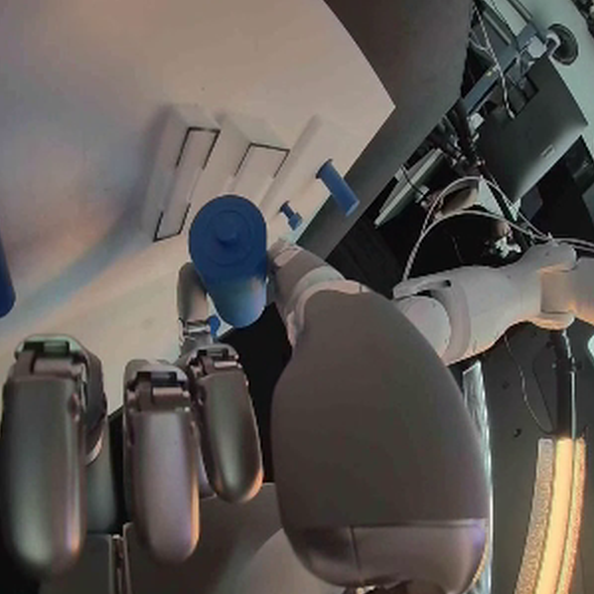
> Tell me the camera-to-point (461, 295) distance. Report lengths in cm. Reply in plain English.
Maybe 34.4 cm.
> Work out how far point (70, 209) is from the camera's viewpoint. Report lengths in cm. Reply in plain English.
The camera is 8.0 cm from point (70, 209).
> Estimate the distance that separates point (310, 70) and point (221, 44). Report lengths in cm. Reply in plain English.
Looks like 6.7 cm.
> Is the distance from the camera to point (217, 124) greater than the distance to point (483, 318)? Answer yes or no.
No
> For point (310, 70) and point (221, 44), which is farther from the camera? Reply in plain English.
I'd go with point (310, 70).
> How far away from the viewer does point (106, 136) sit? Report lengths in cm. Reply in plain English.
Depth: 7.5 cm.
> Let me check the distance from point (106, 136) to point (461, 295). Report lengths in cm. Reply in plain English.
I'd say 40.5 cm.
